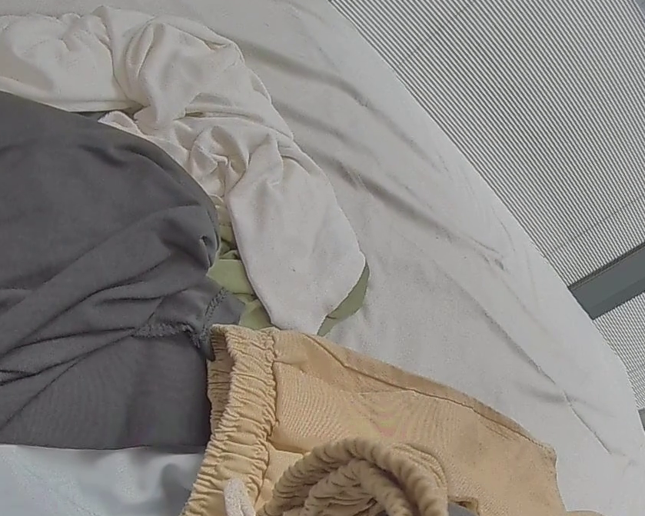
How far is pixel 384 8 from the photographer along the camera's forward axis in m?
1.050

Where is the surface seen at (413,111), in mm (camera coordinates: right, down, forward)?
(200, -347, 892)

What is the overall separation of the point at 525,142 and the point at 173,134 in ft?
3.840

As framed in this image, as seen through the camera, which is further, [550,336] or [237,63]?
[550,336]

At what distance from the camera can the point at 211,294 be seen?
0.762 ft

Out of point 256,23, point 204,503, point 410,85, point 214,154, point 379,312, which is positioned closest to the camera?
point 204,503

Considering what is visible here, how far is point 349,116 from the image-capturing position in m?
0.577

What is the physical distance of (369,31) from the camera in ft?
3.603

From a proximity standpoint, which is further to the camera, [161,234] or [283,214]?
[283,214]

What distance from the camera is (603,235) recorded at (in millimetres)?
1196

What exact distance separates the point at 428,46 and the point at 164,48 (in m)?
1.026

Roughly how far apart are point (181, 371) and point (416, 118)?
0.827 meters

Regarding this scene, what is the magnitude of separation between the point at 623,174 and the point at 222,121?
133.2 centimetres

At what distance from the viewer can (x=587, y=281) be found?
4.216 feet

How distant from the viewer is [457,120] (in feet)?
3.789

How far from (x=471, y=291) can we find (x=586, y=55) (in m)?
0.947

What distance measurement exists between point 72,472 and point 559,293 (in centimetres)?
117.5

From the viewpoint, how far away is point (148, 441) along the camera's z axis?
16.3 centimetres

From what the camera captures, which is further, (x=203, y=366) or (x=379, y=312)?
(x=379, y=312)

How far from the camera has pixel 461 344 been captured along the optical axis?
43.7 centimetres

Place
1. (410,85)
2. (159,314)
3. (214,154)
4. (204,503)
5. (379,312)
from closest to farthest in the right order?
(204,503) < (159,314) < (214,154) < (379,312) < (410,85)

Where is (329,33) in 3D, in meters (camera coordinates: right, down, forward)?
(-0.002, -0.453, 0.762)

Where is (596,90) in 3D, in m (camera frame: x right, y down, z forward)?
(0.797, -0.538, 0.977)
